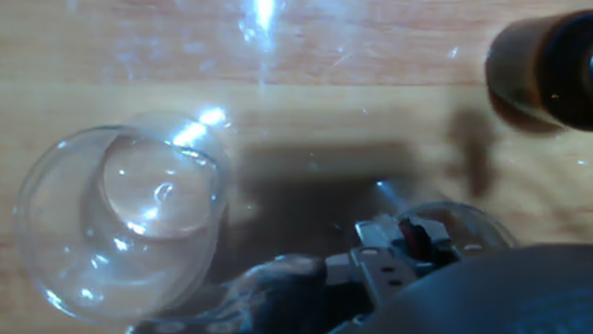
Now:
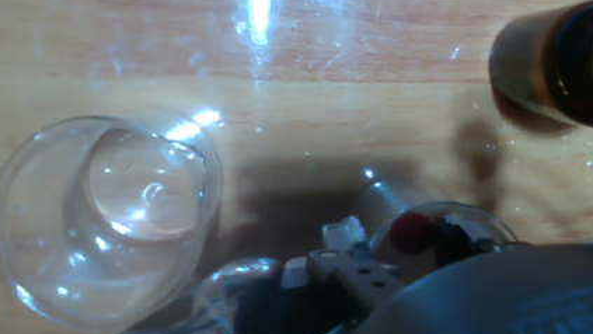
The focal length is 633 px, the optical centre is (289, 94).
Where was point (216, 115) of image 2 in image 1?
[222, 115]
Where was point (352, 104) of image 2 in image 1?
[355, 107]
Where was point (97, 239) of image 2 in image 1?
[115, 239]
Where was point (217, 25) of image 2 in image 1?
[226, 33]
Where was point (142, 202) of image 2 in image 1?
[154, 201]
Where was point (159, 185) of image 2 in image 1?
[170, 185]
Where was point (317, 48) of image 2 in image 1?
[321, 53]
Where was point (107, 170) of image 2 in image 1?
[121, 172]
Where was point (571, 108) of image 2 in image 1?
[562, 113]
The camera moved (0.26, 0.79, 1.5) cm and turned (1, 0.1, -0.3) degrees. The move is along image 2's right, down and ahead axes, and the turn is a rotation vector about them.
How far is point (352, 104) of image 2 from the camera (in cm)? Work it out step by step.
Match in image 1: (355, 107)
Lens distortion: small
Corrected for the turn = (355, 107) rotated by (-1, -0.1, 0.3) degrees = (354, 118)
Shift in y = 118 - 104 = 14 px
Pixels from centre = 118 - 94 = 24 px
Depth = (focal length * move down - pixels from centre * move ahead) / shift = (633 * 0.79 - 24 * 1.5) / 14 = (500.07 - 36) / 14 = 464.07 / 14 = 33.1 cm
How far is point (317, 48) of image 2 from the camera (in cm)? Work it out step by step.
Match in image 1: (321, 53)
Lens distortion: small
Corrected for the turn = (321, 53) rotated by (-1, -0.1, 0.3) degrees = (320, 64)
Shift in y = 64 - 48 = 16 px
Pixels from centre = 64 - 94 = -30 px
Depth = (focal length * move down - pixels from centre * move ahead) / shift = (633 * 0.79 - (-30) * 1.5) / 16 = (500.07 - (-45)) / 16 = 545.07 / 16 = 34.1 cm
